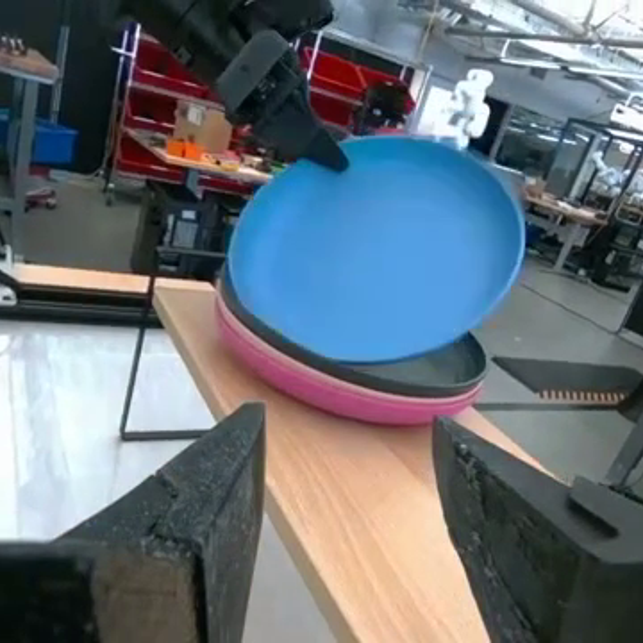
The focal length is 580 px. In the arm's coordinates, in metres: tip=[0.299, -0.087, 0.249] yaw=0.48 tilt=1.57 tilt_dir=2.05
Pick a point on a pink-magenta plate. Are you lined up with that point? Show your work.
Pink-magenta plate: at (325, 386)
Spot straight below the gripper: below the picture
Offset right in the picture ≈ 0.034 m
Offset up in the picture ≈ 0.190 m
Picture right, in the arm's axes = (cos(yaw), sin(yaw)) = (cos(0.48), sin(0.48)) = (0.887, 0.462)
Picture up, in the arm's axes = (-sin(yaw), cos(yaw)) = (-0.462, 0.887)
Move = offset right × picture right + offset up × picture up = 0.034 × (0.887, 0.462) + 0.190 × (-0.462, 0.887) = (-0.058, 0.184) m
Goal = tip + move = (0.299, -0.087) + (-0.058, 0.184) = (0.241, 0.097) m
Distance to move = √((-0.058)² + 0.184²) = 0.193 m
Lined up (within 0.02 m)? 0.193 ≥ 0.02, so no
